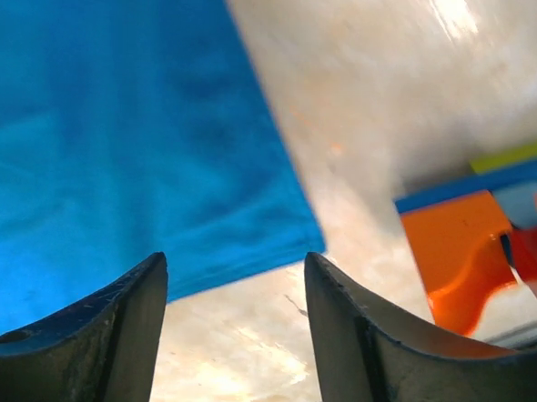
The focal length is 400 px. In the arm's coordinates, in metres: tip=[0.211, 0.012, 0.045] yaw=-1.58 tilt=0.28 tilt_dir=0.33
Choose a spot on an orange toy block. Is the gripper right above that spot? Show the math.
Orange toy block: pixel (456, 229)
Where the gripper would land: (244, 204)
Gap right in the picture: about 0.076 m
Gap up in the picture: about 0.019 m (as if seen from straight overhead; perspective puts the point's pixel below the landing spot)
Picture right, in the arm's axes = (cos(yaw), sin(yaw)) = (cos(-1.58), sin(-1.58)) = (-0.009, -1.000)
Picture up, in the arm's axes = (-sin(yaw), cos(yaw)) = (1.000, -0.009)
Move = gap right * picture right + gap up * picture up = 0.076 * (-0.009, -1.000) + 0.019 * (1.000, -0.009) = (0.018, -0.076) m
New position = tip + move = (0.211, 0.012) + (0.018, -0.076) = (0.229, -0.064) m
Length of the move = sqrt(0.018^2 + (-0.076)^2) = 0.078 m
Lined up (within 0.02 m)? 0.078 >= 0.02, so no
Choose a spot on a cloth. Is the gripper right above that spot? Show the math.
Cloth: pixel (73, 150)
Where the gripper would land: (244, 204)
Gap right in the picture: about -0.073 m
Gap up in the picture: about 0.024 m
Picture right, in the arm's axes = (cos(yaw), sin(yaw)) = (cos(-1.58), sin(-1.58)) = (-0.009, -1.000)
Picture up, in the arm's axes = (-sin(yaw), cos(yaw)) = (1.000, -0.009)
Move = gap right * picture right + gap up * picture up = -0.073 * (-0.009, -1.000) + 0.024 * (1.000, -0.009) = (0.025, 0.073) m
New position = tip + move = (0.211, 0.012) + (0.025, 0.073) = (0.236, 0.085) m
Length of the move = sqrt(0.025^2 + 0.073^2) = 0.077 m
Lined up (within 0.02 m)? 0.077 >= 0.02, so no
